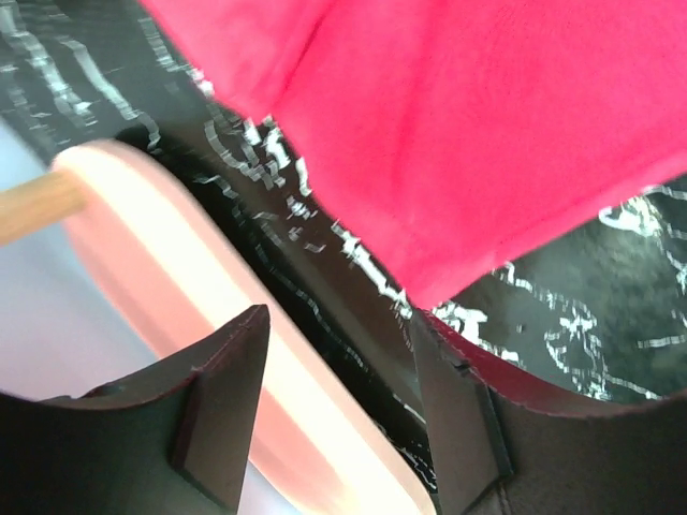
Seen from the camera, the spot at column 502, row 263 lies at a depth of 6.9 inches.
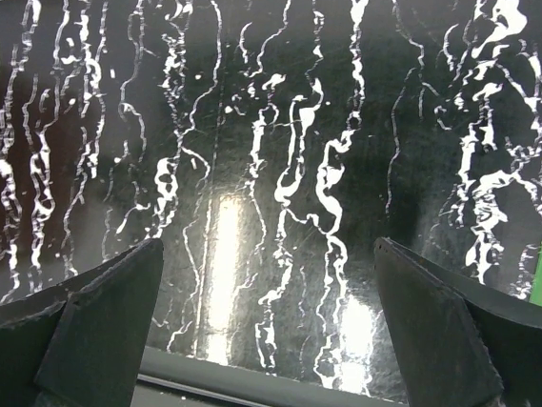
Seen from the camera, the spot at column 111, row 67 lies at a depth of 15.9 inches.
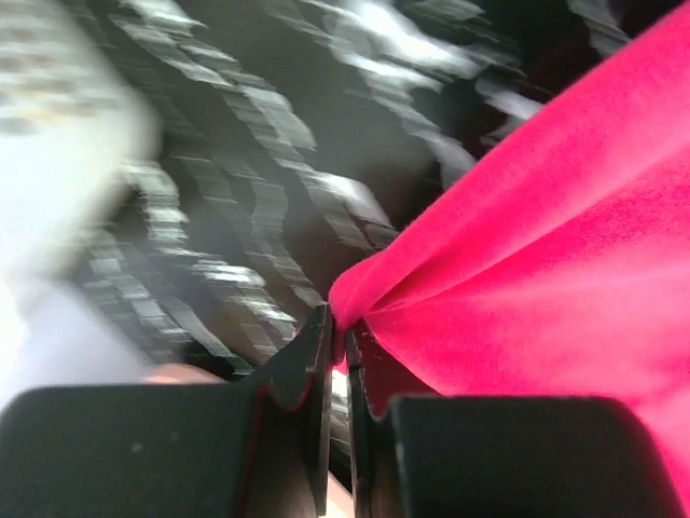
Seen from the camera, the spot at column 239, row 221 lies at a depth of 8.4 inches.
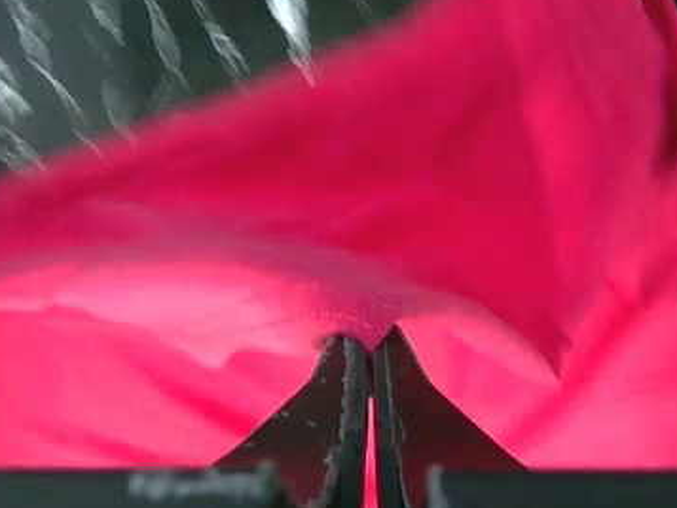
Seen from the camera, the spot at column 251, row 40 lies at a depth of 13.8 inches.
